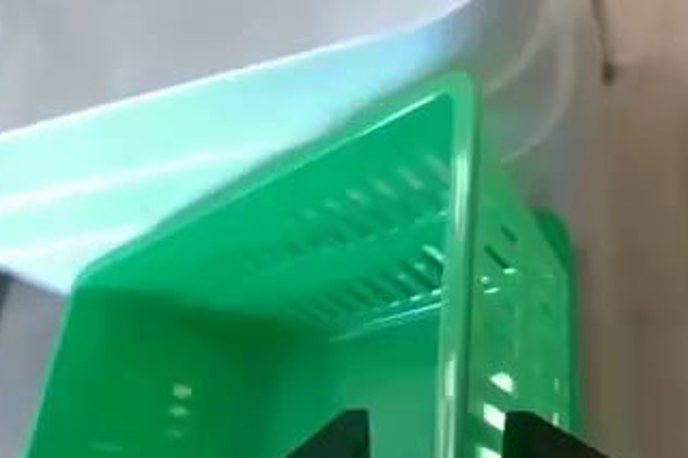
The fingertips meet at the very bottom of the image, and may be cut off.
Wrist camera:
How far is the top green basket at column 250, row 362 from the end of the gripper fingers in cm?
15.7 cm
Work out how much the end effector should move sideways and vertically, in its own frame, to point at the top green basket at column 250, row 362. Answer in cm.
left by 6.0 cm and down by 4.4 cm
